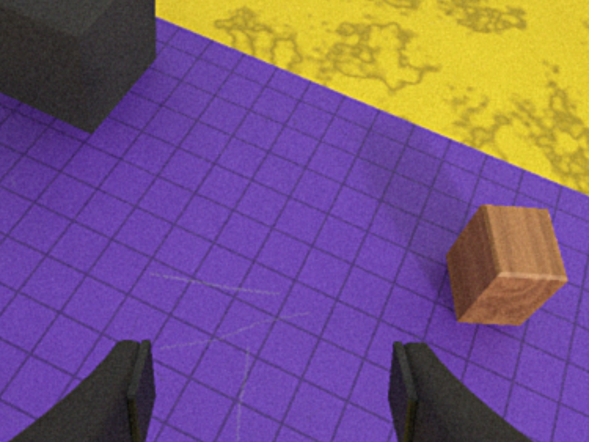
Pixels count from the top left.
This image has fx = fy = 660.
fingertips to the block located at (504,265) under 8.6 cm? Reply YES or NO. NO
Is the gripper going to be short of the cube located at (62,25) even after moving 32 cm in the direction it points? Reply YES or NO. NO
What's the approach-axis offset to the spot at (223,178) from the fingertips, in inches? about 5.8 in
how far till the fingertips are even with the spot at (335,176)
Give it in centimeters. about 15.6 cm
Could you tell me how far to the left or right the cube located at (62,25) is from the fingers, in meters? 0.077 m left
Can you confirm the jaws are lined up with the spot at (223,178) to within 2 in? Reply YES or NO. YES
